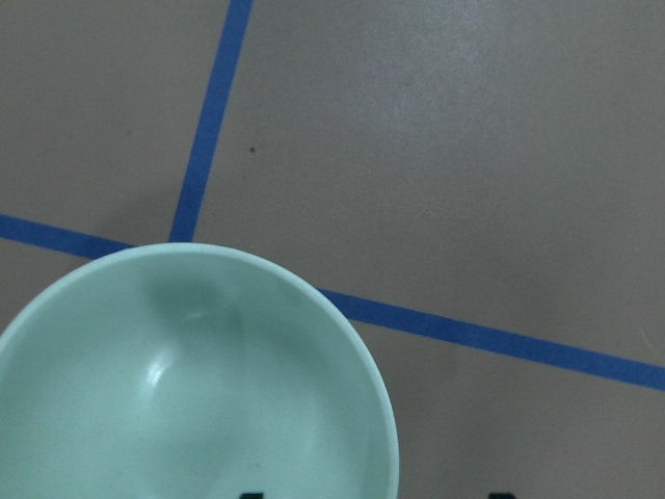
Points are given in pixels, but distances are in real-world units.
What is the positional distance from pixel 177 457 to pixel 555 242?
18.0 cm

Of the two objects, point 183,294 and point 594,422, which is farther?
point 594,422

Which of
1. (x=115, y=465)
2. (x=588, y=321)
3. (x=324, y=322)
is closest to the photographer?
(x=324, y=322)

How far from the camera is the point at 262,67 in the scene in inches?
8.20

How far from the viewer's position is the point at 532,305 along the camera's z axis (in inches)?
8.13

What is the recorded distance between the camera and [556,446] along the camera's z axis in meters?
0.204

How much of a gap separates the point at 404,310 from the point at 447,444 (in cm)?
5.9

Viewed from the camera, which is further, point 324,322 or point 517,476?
point 517,476

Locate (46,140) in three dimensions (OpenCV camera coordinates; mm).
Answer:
(-122, -46, 205)

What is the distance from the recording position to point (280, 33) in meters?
0.209

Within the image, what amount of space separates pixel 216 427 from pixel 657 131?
0.226m

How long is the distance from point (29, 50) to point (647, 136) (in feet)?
0.889

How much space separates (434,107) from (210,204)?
0.106 m

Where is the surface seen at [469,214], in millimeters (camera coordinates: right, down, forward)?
(60, -15, 207)

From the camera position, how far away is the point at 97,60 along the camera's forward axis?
0.207 m

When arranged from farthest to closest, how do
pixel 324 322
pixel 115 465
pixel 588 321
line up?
pixel 588 321 > pixel 115 465 > pixel 324 322

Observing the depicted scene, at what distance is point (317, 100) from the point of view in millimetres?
208

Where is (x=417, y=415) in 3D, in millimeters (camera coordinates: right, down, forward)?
(36, 70, 203)

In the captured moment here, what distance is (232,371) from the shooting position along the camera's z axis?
0.193m

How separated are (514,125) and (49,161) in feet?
0.659

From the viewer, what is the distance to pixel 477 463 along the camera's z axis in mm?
203

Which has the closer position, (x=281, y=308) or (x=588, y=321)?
(x=281, y=308)

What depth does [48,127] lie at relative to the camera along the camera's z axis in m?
0.205
